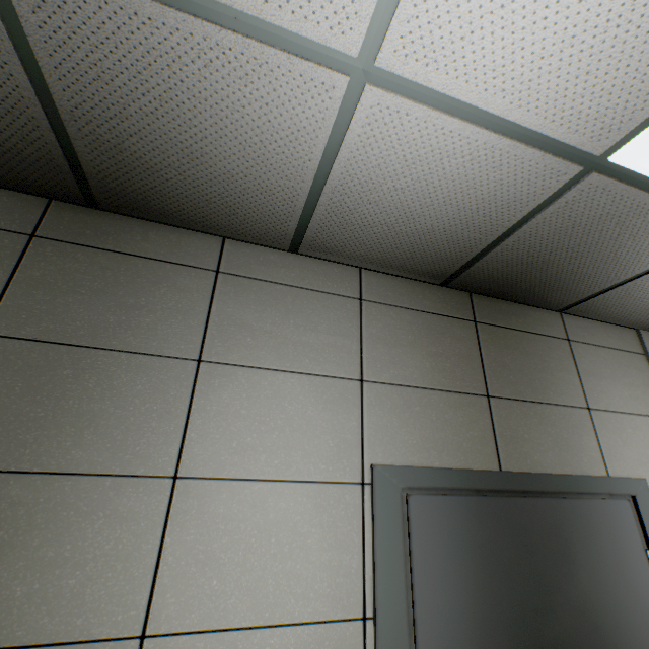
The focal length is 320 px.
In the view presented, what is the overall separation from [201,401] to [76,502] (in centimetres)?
53

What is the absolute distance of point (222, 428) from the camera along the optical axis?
1.42m

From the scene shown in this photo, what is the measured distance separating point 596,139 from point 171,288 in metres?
1.86

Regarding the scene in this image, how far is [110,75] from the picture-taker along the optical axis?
3.45 feet

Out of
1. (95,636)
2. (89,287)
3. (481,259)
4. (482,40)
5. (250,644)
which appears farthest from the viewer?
(481,259)

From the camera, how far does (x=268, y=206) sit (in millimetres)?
1547

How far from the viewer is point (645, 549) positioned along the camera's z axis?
6.06 feet

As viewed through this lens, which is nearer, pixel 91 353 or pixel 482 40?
pixel 482 40

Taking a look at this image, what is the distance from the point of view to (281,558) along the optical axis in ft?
4.27

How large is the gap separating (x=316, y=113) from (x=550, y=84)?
75cm

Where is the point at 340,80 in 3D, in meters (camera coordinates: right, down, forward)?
(0.05, -0.78, 1.04)

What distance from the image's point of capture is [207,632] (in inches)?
45.3

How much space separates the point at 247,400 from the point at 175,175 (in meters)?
1.04

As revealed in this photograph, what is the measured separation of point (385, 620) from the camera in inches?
51.5

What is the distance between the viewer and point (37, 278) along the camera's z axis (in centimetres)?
142

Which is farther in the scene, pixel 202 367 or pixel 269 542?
pixel 202 367

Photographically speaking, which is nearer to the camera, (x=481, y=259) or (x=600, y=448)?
(x=481, y=259)

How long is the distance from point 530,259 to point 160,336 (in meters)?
2.00

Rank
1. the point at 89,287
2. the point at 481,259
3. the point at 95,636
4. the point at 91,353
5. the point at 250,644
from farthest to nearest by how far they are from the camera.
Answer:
the point at 481,259 > the point at 89,287 > the point at 91,353 > the point at 250,644 > the point at 95,636

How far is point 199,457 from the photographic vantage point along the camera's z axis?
1349 millimetres

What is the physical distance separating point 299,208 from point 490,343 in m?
1.48

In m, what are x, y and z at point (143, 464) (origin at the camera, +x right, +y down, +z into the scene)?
(-0.71, 0.55, 1.28)

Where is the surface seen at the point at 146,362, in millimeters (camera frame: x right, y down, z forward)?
(-783, 167, 1428)
